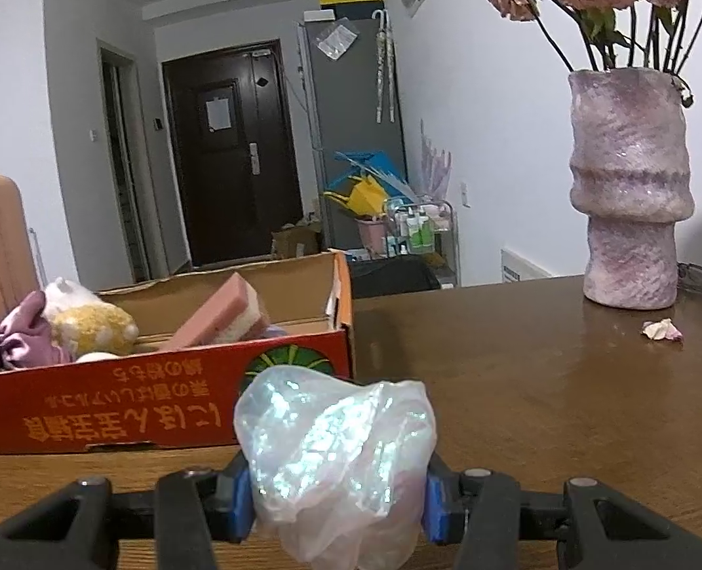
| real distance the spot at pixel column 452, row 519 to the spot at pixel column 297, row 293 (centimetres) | 42.2 |
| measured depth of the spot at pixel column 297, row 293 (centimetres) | 50.1 |
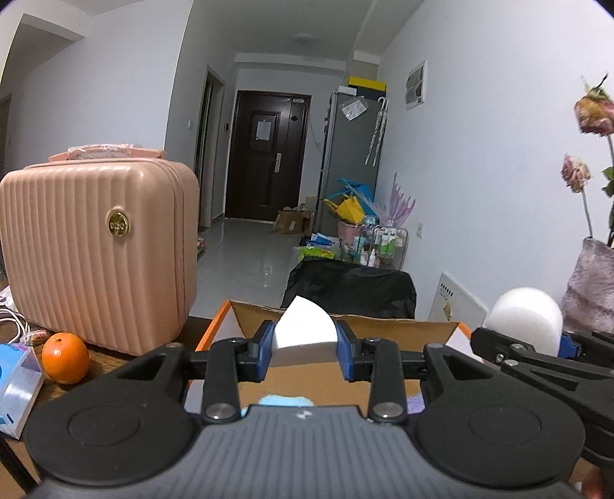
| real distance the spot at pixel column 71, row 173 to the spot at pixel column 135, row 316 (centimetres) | 17.5 |
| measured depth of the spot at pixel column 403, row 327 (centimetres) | 36.6 |
